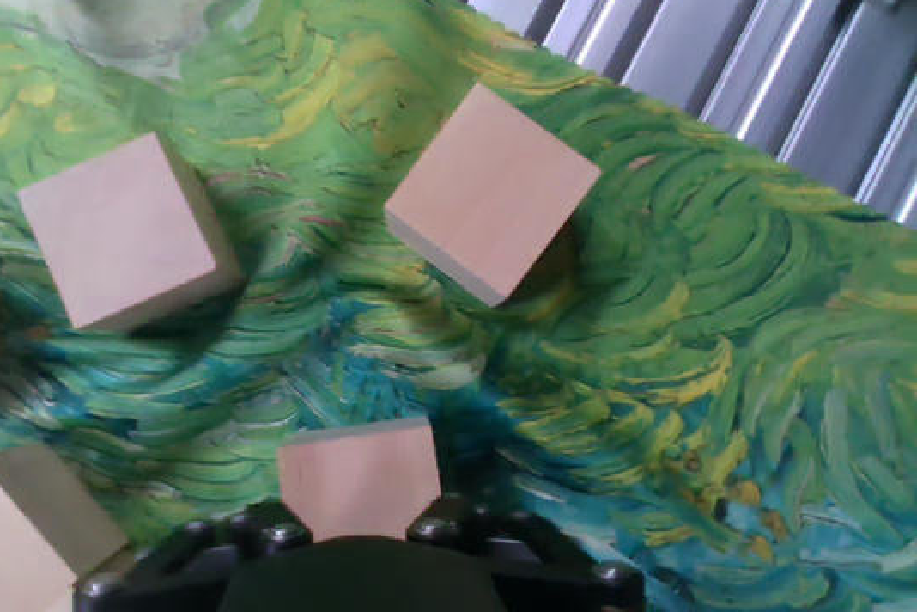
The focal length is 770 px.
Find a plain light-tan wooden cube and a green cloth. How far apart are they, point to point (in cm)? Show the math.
Plain light-tan wooden cube: pixel (491, 191), depth ~ 29.4 cm
Green cloth: pixel (670, 403), depth ~ 34.1 cm
Difference across the image ~ 12.1 cm
Depth difference = 34.1 - 29.4 = 4.7 cm
Straight-line distance = sqrt(difference across the image**2 + depth difference**2) = sqrt(12.1**2 + 4.7**2) = 13.0 cm
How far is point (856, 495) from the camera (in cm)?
33.5
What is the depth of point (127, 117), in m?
0.356
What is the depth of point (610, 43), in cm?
35.7
